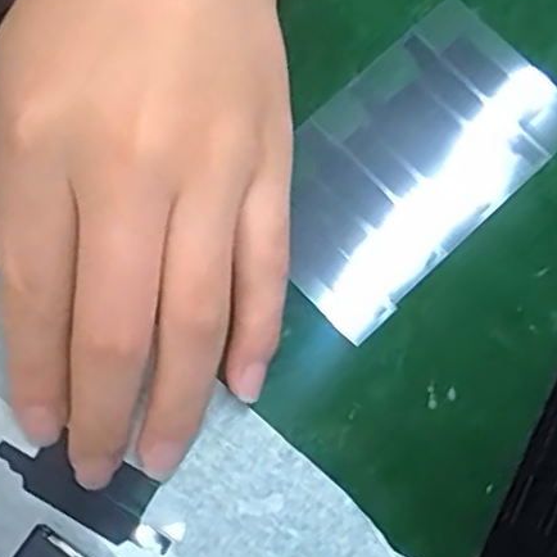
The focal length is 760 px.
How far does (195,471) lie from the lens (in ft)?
0.65

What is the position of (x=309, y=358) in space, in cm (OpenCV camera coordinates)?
(0.8, 2.2, 20.4)

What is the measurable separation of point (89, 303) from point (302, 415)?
0.07 meters

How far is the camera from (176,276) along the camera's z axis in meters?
0.17

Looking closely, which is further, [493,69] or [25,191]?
[493,69]

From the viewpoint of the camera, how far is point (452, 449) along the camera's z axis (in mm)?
200

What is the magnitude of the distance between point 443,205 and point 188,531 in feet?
0.37

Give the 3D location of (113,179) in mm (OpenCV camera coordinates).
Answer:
(-36, -22, 165)

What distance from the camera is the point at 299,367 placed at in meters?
0.20

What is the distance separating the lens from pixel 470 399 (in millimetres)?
202

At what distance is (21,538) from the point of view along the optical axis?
7.58 inches

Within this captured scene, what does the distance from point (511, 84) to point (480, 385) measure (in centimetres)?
8.7

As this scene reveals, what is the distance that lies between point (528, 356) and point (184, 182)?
10.4 cm

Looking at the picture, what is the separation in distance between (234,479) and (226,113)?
93 mm

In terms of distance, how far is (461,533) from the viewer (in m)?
0.19

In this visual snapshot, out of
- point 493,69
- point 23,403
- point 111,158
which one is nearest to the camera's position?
point 111,158

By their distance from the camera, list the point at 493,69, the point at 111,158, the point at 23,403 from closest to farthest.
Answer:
the point at 111,158 < the point at 23,403 < the point at 493,69

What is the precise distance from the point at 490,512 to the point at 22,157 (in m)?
0.14

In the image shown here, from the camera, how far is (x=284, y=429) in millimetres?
199

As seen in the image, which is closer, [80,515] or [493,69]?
[80,515]

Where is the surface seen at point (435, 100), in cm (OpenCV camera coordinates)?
(4.6, -5.1, 22.1)

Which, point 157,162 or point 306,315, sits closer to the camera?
point 157,162

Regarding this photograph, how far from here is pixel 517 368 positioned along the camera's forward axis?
20.5 centimetres
